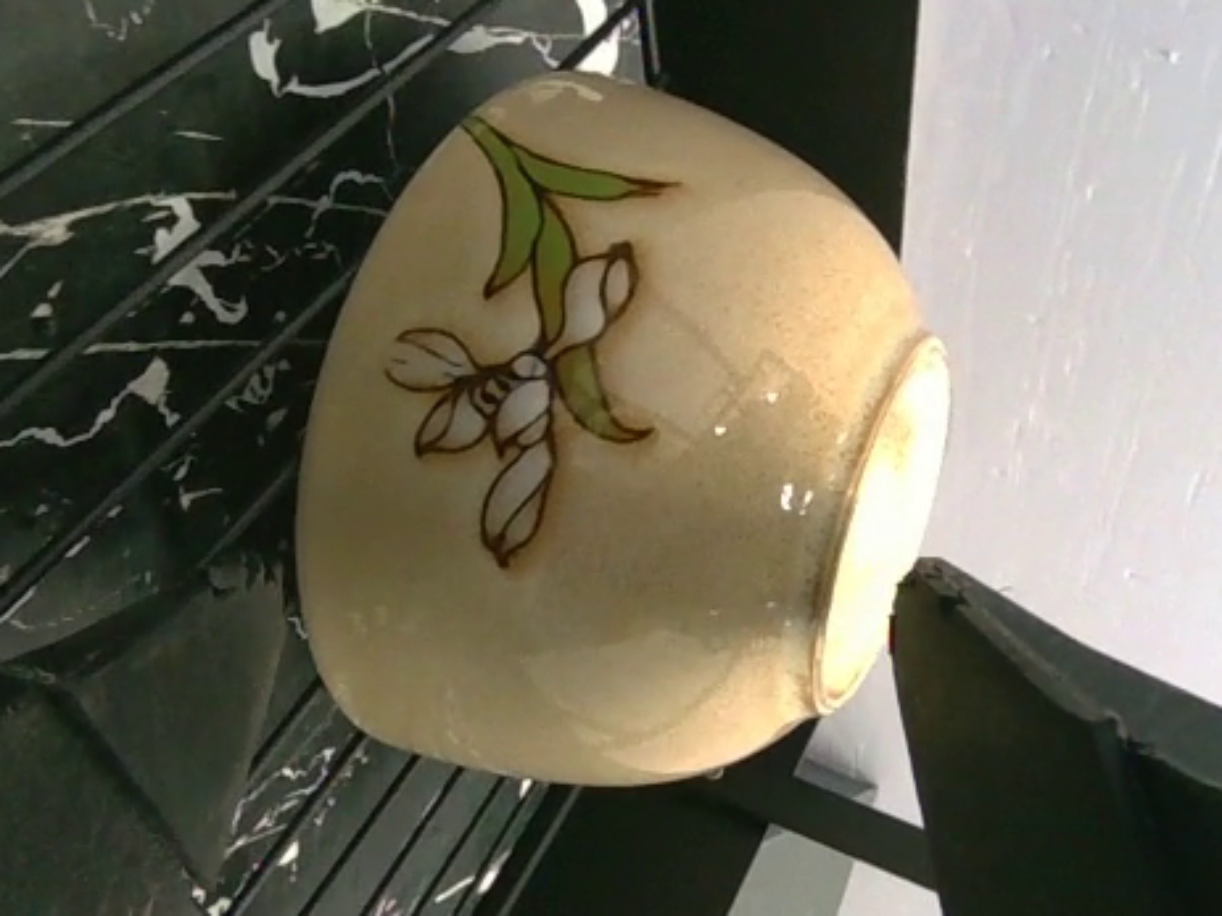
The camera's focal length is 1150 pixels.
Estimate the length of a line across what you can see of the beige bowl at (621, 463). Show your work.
True span ~ 9.6 cm
Edges: (530, 775), (717, 118)
Span in the image = sqrt((717 - 530)**2 + (775 - 118)**2) = 683 px
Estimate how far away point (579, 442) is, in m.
0.143
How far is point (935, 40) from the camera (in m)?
0.403
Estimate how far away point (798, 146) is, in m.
0.208
